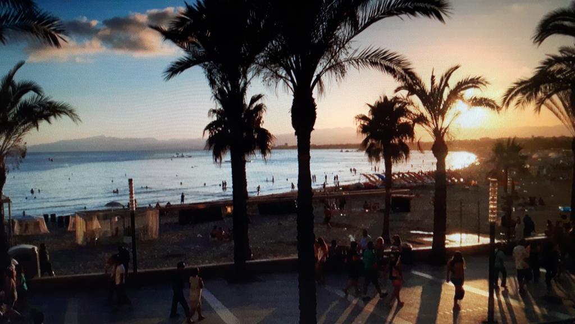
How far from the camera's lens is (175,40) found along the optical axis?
1347cm

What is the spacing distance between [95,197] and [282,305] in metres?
63.7

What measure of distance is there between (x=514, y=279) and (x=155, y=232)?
1955 cm

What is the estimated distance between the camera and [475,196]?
4784 centimetres

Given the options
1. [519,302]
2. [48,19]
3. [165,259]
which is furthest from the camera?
[165,259]

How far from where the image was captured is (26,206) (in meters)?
61.5

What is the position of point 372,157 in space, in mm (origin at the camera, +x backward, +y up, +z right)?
(-26797, 272, 4817)

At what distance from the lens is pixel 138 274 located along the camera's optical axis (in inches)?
510

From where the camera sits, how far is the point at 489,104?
15.4m

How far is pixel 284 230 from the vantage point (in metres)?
29.9

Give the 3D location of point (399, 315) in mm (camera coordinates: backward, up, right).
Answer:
(-10180, -3326, 2426)

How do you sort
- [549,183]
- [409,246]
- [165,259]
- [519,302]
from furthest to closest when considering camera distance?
[549,183]
[165,259]
[409,246]
[519,302]

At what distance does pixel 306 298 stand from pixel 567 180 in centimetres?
6224

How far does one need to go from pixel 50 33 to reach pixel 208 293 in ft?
23.3

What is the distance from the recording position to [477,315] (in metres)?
10.1

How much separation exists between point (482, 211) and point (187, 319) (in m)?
30.7

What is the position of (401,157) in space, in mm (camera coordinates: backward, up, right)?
(-25234, 256, 6134)

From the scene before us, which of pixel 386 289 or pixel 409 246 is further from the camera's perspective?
pixel 409 246

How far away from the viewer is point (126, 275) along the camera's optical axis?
490 inches

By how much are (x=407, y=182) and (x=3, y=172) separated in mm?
54902

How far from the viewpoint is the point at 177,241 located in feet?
88.9

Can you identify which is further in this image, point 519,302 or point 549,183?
point 549,183

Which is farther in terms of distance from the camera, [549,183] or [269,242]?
[549,183]
